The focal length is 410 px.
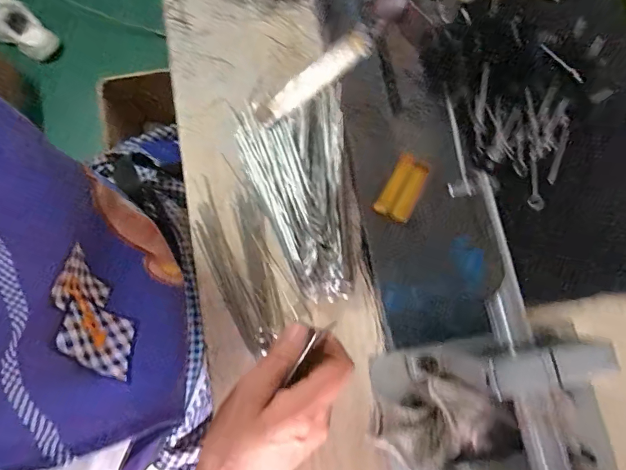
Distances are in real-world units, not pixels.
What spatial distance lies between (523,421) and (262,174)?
0.939 feet

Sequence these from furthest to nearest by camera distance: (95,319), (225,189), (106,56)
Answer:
(106,56), (225,189), (95,319)

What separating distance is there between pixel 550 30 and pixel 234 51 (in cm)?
30.8

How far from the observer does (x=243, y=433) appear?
0.823 feet

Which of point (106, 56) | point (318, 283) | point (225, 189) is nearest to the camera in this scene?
point (318, 283)

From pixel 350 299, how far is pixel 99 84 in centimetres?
78.5

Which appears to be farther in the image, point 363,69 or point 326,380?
point 363,69

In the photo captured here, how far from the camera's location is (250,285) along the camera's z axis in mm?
388

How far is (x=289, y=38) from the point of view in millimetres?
434

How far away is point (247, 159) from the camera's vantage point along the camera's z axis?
1.332 ft

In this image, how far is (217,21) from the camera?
0.442m

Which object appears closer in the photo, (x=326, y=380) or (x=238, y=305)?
(x=326, y=380)

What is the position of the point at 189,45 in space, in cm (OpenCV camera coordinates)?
(-13.1, -20.1, 43.7)

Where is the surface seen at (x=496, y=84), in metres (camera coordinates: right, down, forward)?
(0.170, -0.139, 0.383)

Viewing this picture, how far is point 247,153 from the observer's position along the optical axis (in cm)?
40.7

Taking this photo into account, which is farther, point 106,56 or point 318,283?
point 106,56

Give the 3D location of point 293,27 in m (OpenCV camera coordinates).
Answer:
(-0.021, -0.221, 0.439)

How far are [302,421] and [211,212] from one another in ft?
0.735

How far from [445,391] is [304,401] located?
0.280 feet

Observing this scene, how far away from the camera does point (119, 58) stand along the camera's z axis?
83.5cm

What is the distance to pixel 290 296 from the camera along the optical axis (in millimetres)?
379

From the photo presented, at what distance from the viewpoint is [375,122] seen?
0.377 metres

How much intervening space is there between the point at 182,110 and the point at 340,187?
0.184 meters
